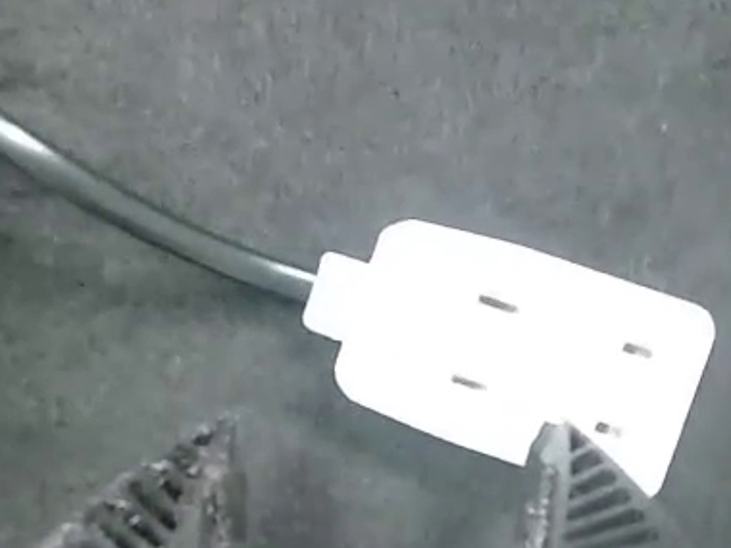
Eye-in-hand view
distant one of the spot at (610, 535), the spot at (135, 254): spot at (135, 254)
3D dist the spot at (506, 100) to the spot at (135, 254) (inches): 2.7
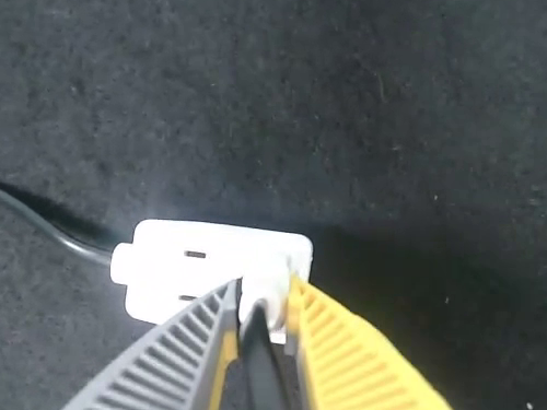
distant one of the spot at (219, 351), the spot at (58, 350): spot at (58, 350)
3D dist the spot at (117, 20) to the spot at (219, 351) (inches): 4.6
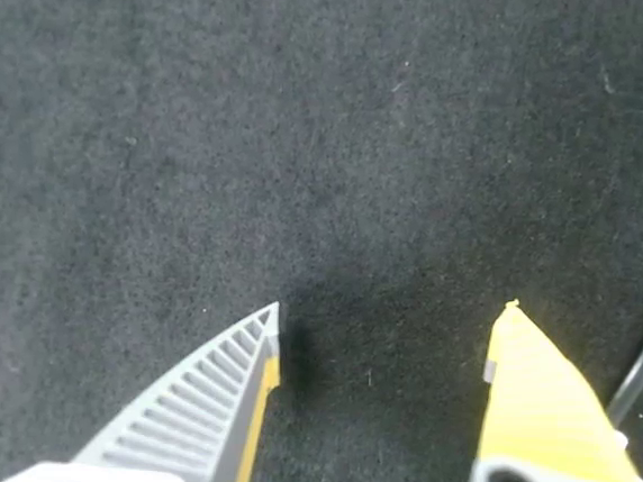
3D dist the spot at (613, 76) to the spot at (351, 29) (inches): 2.8
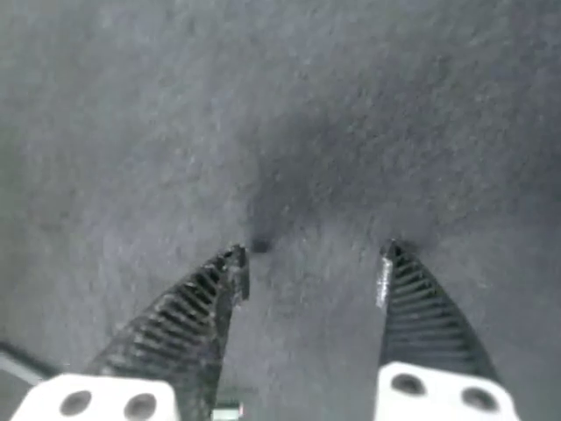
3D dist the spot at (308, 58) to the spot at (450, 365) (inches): 3.0
